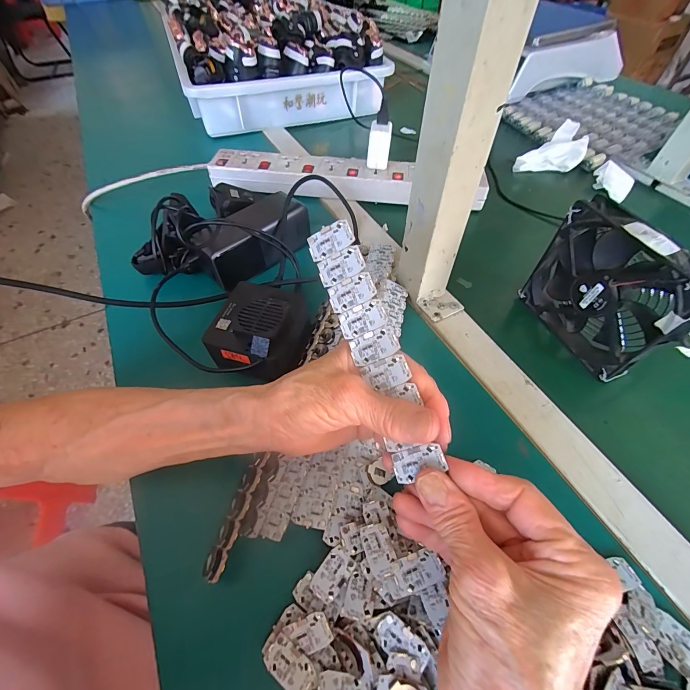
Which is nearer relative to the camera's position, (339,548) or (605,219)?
(339,548)

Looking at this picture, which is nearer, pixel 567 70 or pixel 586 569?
pixel 586 569

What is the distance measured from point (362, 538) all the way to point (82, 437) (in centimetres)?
20.3

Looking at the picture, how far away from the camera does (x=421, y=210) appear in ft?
0.957

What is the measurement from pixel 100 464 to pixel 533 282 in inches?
16.30

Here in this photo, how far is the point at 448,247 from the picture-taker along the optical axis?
315mm

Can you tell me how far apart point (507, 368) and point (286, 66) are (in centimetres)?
60.9

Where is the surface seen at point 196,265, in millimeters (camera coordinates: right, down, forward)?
(-160, -85, 360)

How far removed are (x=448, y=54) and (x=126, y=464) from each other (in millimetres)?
342

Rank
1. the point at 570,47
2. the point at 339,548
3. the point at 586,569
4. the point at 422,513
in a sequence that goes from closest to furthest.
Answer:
the point at 586,569, the point at 422,513, the point at 339,548, the point at 570,47

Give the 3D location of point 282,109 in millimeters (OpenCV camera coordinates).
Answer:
(-114, -428, 613)

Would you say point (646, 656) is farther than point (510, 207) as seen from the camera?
No

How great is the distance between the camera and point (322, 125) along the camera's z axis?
664mm

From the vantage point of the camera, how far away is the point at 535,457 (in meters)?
0.270

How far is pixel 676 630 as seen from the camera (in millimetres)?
201

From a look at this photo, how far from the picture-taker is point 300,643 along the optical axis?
194 millimetres

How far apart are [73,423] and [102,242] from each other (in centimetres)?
44.3

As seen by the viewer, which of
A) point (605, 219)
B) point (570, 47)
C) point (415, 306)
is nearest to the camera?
point (605, 219)

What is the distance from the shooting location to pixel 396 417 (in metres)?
0.178

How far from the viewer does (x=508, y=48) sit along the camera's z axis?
0.200 metres

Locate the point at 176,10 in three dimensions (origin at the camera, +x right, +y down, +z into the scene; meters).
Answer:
(-0.390, -0.771, 0.776)

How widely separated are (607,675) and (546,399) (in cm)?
17.9

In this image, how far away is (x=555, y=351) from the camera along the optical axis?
37.3 centimetres
